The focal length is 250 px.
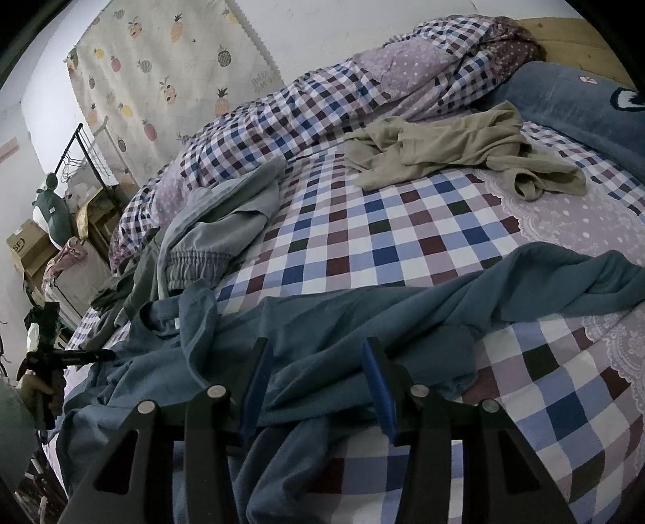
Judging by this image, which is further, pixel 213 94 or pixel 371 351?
pixel 213 94

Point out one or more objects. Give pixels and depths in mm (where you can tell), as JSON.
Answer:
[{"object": "rolled checked quilt", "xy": [323, 97], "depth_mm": 529}, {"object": "beige garment", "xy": [444, 157], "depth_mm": 277}, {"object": "blue pillow", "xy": [573, 105]}]

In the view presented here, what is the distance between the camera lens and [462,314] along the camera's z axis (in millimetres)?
140

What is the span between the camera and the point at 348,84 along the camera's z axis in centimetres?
50.3

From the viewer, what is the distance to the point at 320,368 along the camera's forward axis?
0.444 ft

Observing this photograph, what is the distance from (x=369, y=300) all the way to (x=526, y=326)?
0.124 m

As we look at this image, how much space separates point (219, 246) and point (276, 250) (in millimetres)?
79

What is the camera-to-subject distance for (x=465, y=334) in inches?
5.33

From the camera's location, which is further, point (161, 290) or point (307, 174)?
point (307, 174)

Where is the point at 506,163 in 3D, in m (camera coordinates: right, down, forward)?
(0.231, -0.142, 0.213)

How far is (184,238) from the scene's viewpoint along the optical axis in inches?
11.85

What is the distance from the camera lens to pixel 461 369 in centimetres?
12.5

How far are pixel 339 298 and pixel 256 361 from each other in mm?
96

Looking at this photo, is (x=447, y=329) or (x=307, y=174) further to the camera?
(x=307, y=174)

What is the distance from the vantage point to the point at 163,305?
28.3 centimetres

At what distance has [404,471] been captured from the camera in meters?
0.101

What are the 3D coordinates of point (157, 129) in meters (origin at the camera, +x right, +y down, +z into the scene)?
(-0.887, -0.830, 0.968)

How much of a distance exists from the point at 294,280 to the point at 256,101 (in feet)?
2.998
